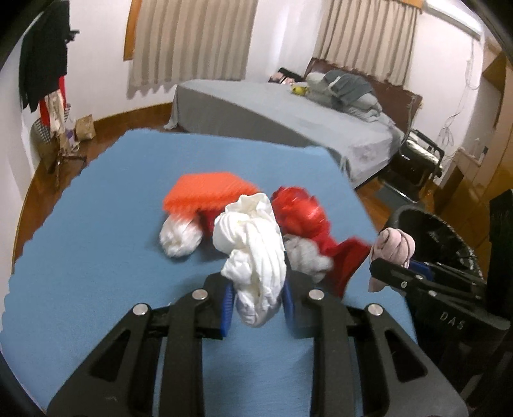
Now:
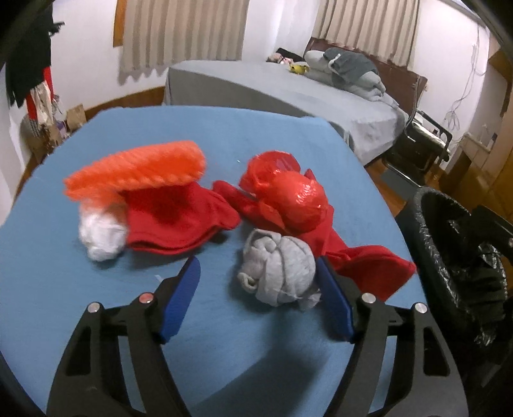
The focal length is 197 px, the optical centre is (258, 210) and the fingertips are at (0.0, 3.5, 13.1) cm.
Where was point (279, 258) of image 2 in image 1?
[297, 251]
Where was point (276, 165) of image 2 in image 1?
[295, 196]
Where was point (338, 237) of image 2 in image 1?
[333, 239]
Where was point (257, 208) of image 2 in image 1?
[284, 222]
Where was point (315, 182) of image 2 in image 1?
[319, 204]
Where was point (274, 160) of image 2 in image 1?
[294, 192]
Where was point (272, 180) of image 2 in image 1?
[293, 205]
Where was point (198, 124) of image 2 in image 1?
[226, 155]
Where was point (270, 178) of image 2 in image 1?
[291, 203]
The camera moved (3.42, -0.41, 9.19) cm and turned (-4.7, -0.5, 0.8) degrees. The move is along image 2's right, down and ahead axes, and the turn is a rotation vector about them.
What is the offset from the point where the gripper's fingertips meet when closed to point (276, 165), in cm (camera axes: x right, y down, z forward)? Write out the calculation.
In image 1: (295, 196)
Lens distortion: small
With the camera's turn undone = (295, 196) rotated by (4.7, 0.5, -0.8) degrees = (297, 179)
Shift in x = 297 - 276 = 21 px
Pixels from centre = 297 - 258 = 39 px
Depth = (focal length * move right - pixels from centre * move ahead) / shift = (197 * 3.42 - 39 * 9.19) / 21 = (673.74 - 358.41) / 21 = 315.33 / 21 = 15.0 cm
Right of the camera = (x - centre x) * depth / focal length = (276 - 258) * 15.0 / 197 = 1.4 cm
Down from the camera = (y - centre y) * depth / focal length = (165 - 210) * 15.0 / 197 = -3.4 cm
From the fingertips = (right, down, depth) - fingertips = (1.4, -3.4, 15.0) - (0.0, 3.5, 13.1) = (1.4, -6.9, 1.9) cm
If I closed now, would that point be between the fingertips? no
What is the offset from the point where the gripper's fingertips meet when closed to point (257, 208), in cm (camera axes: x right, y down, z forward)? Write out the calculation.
In image 1: (284, 222)
Lens distortion: small
With the camera's turn undone = (284, 222) rotated by (4.7, 0.5, -0.8) degrees = (286, 205)
Shift in x = 286 - 257 = 29 px
Pixels from centre = 286 - 258 = 28 px
Depth = (focal length * move right - pixels from centre * move ahead) / shift = (197 * 3.42 - 28 * 9.19) / 29 = (673.74 - 257.32) / 29 = 416.42 / 29 = 14.4 cm
Right of the camera = (x - centre x) * depth / focal length = (257 - 258) * 14.4 / 197 = -0.1 cm
Down from the camera = (y - centre y) * depth / focal length = (208 - 210) * 14.4 / 197 = -0.1 cm
From the fingertips = (right, down, depth) - fingertips = (-0.1, -0.1, 14.4) - (0.0, 3.5, 13.1) = (-0.1, -3.6, 1.3) cm
If I closed now, would that point be between the fingertips? no
